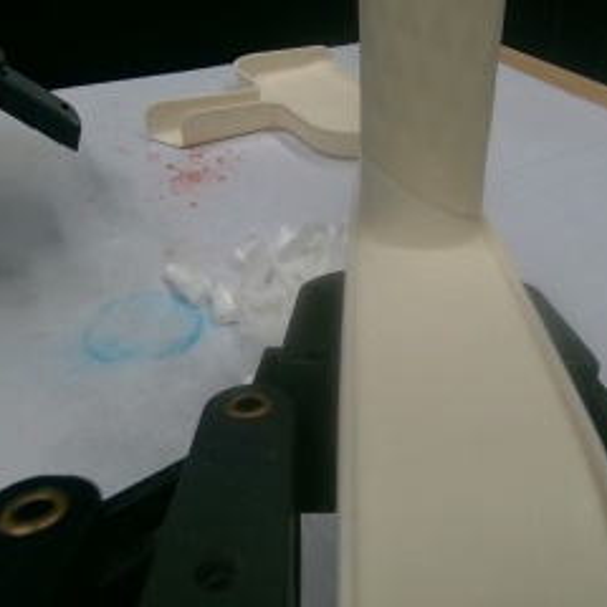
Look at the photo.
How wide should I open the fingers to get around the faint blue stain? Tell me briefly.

Best guess: 5.0cm.

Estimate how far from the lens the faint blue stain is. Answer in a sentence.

It's 23.2cm away.

